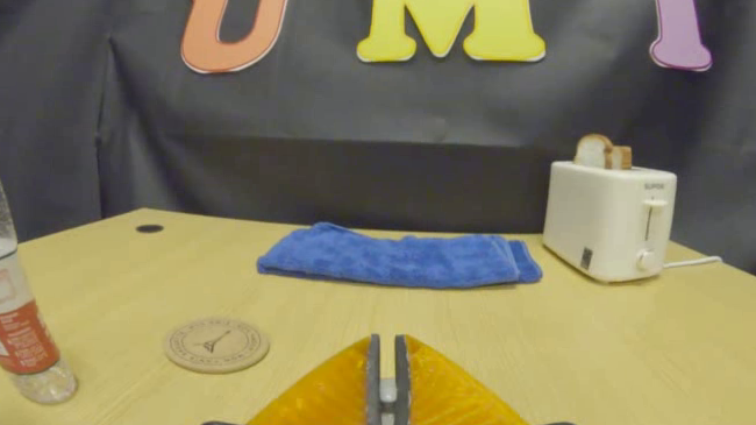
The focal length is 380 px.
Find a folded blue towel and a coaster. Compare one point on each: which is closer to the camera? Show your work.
Folded blue towel: pixel (401, 259), depth ≈ 52.1 cm
Coaster: pixel (216, 345), depth ≈ 28.3 cm
Depths: 28.3 < 52.1
Closer to the camera: coaster
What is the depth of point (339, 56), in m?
0.750
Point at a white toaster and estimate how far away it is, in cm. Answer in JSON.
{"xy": [608, 217], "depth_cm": 43.9}
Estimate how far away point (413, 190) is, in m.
0.763
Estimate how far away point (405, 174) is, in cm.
75.6
